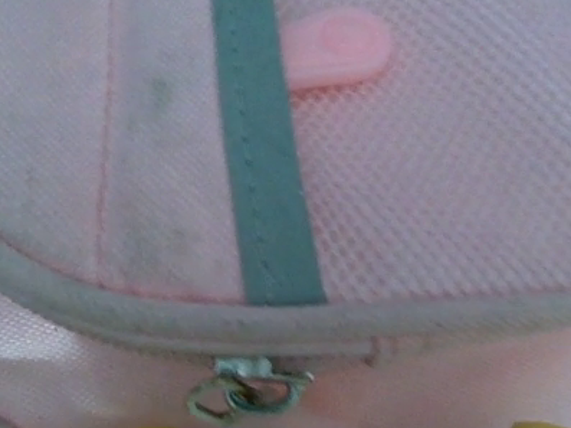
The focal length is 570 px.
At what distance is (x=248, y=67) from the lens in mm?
86

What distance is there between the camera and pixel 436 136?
0.081 meters

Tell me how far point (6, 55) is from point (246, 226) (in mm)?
48

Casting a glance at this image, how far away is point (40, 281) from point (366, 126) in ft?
0.164

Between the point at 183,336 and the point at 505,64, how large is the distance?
6.1 cm

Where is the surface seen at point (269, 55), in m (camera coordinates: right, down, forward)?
(-0.002, -0.023, 0.086)

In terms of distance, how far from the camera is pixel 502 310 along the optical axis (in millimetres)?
71

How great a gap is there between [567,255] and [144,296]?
0.057m

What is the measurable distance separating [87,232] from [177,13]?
0.120ft

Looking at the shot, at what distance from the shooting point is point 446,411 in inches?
3.88

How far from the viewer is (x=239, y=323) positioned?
0.074m

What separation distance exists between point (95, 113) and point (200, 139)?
0.017 m

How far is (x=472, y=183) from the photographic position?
7.8 centimetres

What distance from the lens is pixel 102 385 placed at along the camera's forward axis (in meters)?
0.097

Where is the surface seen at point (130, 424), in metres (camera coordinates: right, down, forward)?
(-0.027, 0.037, 0.100)

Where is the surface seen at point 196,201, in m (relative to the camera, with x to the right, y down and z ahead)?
(-0.012, -0.002, 0.080)

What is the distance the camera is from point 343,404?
0.095 m

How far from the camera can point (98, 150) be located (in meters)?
0.085
